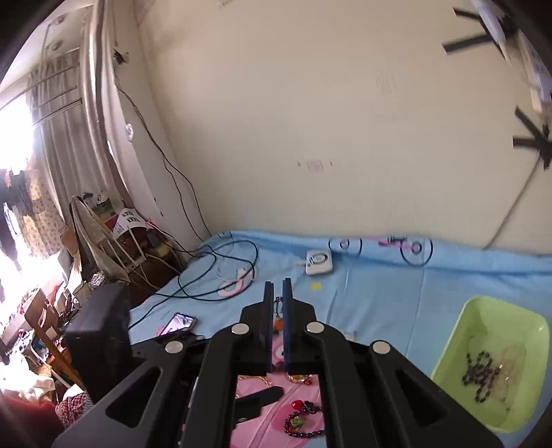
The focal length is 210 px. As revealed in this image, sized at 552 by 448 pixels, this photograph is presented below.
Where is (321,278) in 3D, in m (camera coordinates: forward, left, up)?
(0.427, -0.092, -0.093)

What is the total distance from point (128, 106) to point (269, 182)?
0.63 m

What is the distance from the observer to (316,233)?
0.52m

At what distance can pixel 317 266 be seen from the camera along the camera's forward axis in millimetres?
451

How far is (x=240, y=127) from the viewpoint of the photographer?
47.9 centimetres

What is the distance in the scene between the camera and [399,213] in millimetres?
365

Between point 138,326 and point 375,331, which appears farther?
point 138,326

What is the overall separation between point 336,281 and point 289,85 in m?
0.41

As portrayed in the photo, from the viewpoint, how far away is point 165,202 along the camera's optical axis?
27.91 inches

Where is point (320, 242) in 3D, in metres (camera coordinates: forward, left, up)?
(0.487, -0.101, -0.019)

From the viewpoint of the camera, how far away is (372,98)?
0.28m

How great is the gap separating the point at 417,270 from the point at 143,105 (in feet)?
3.22

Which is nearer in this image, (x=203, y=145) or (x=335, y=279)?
(x=335, y=279)

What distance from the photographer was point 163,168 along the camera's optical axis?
2.229 ft

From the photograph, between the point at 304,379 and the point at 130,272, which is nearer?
the point at 304,379

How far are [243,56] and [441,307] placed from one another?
2.083ft

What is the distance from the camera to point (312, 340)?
7.3cm
